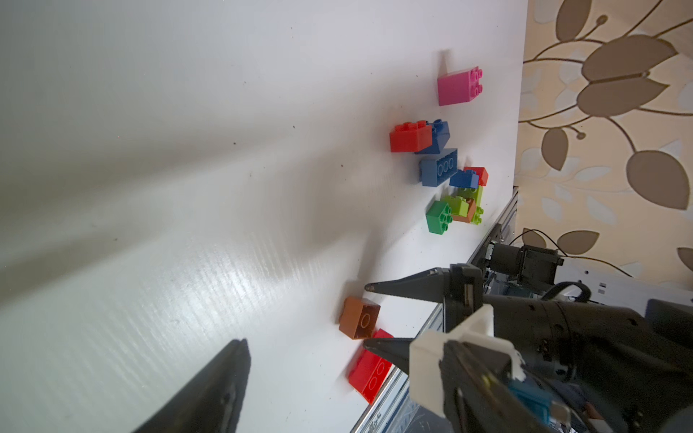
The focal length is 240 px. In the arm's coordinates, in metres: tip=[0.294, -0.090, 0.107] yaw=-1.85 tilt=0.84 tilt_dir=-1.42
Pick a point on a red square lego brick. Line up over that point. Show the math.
Red square lego brick: pixel (480, 170)
Where the gripper would land: (243, 279)
Error right in the image ≈ 0.372 m
Error up in the image ≈ 0.069 m
Image right, in the arm's axes = (cos(yaw), sin(yaw)) = (cos(-1.85), sin(-1.85)) = (-0.276, -0.961)
Image up, in the arm's axes = (-sin(yaw), cos(yaw)) = (0.961, -0.276)
Move = error right · image right + error up · image up = 0.372 · (-0.276, -0.961) + 0.069 · (0.961, -0.276) = (-0.036, -0.377) m
Goal = tip + move = (0.294, -0.090) + (-0.036, -0.377) = (0.258, -0.467) m
Distance to move = √((-0.036)² + (-0.377)²) = 0.379 m
Lined up before moving (within 0.02 m)? 0.379 ≥ 0.02, so no
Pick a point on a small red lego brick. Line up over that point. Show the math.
Small red lego brick: pixel (369, 373)
Where the gripper would land: (243, 279)
Error right in the image ≈ 0.116 m
Error up in the image ≈ -0.129 m
Image right, in the arm's axes = (cos(yaw), sin(yaw)) = (cos(-1.85), sin(-1.85)) = (-0.276, -0.961)
Image up, in the arm's axes = (-sin(yaw), cos(yaw)) = (0.961, -0.276)
Move = error right · image right + error up · image up = 0.116 · (-0.276, -0.961) + (-0.129) · (0.961, -0.276) = (-0.156, -0.076) m
Goal = tip + move = (0.294, -0.090) + (-0.156, -0.076) = (0.138, -0.166) m
Distance to move = √((-0.156)² + (-0.076)²) = 0.174 m
Lined up before moving (within 0.02 m)? 0.174 ≥ 0.02, so no
